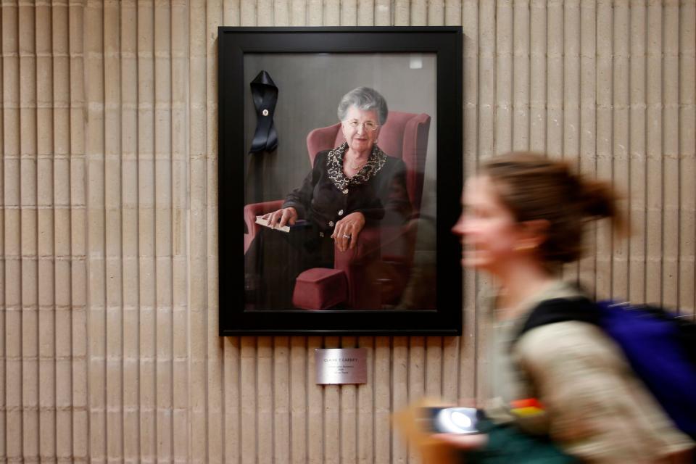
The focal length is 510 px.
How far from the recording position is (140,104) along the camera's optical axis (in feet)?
7.48

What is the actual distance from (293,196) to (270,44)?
2.16 ft

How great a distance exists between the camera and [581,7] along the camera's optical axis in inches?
88.6

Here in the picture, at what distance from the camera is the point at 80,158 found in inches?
90.2

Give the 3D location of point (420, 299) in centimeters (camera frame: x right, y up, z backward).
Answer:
(32, -29, -223)

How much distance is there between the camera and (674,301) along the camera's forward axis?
7.47 ft

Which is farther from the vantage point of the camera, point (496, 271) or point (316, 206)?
point (316, 206)

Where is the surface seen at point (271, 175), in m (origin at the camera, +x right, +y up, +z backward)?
(-0.33, 0.25, -2.22)

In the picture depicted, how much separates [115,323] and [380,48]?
1694mm

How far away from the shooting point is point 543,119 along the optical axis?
2264 mm

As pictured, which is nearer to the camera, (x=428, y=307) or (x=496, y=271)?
(x=496, y=271)

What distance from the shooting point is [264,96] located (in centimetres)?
221

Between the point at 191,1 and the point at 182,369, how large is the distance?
1644 millimetres

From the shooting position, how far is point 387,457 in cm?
232

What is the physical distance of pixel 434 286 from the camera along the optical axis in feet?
7.33

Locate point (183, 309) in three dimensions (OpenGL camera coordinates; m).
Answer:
(-0.74, -0.35, -2.30)

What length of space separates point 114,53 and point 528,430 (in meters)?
2.25

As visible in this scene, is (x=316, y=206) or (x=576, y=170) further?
(x=316, y=206)

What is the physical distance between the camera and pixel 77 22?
228 centimetres

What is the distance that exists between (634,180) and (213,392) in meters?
2.11

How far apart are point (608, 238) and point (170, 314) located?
1967 mm
